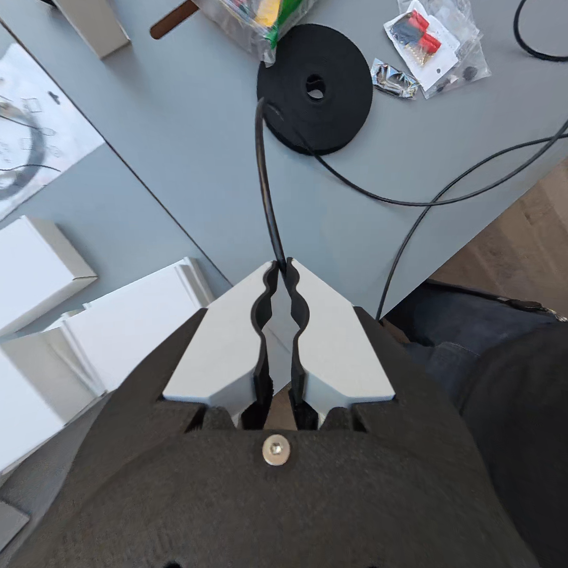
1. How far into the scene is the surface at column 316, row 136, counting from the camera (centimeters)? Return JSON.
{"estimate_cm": 38.5}
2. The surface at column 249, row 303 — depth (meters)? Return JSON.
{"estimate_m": 0.098}
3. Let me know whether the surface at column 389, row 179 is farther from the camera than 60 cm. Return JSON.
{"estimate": false}
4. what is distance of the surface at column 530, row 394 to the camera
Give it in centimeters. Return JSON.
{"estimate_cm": 29.4}
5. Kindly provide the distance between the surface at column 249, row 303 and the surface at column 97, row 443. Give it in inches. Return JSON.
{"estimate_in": 2.3}
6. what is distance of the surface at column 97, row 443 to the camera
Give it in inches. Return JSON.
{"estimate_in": 2.2}
